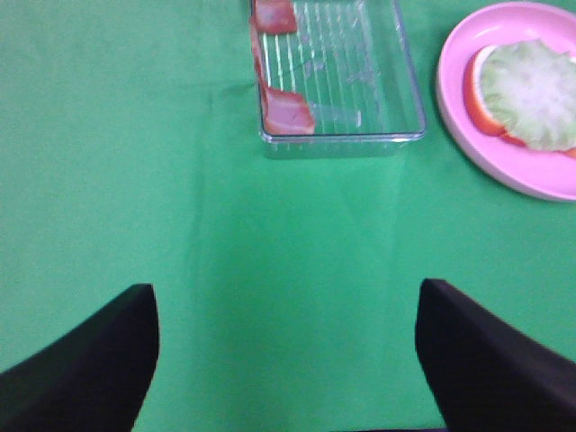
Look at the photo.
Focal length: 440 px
The left/right displacement of the plate at x=541, y=175 relative to the tool tip is 9.2in to the right.
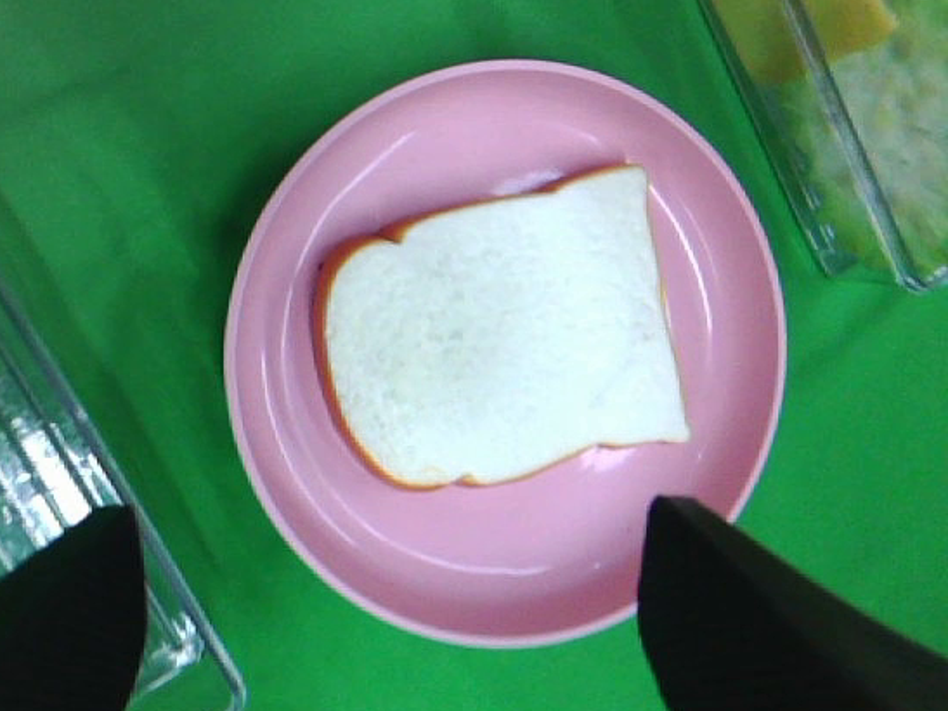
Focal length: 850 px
The left/right displacement of the bread at x=491, y=332 relative to the tool tip is 1.5in to the right.
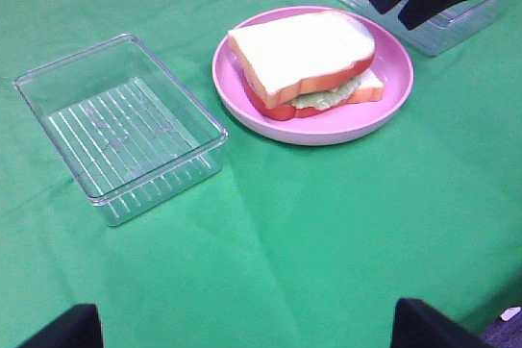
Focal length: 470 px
The left/right displacement of the plate at x=348, y=122 relative to the tool tip is 4.4in to the right.
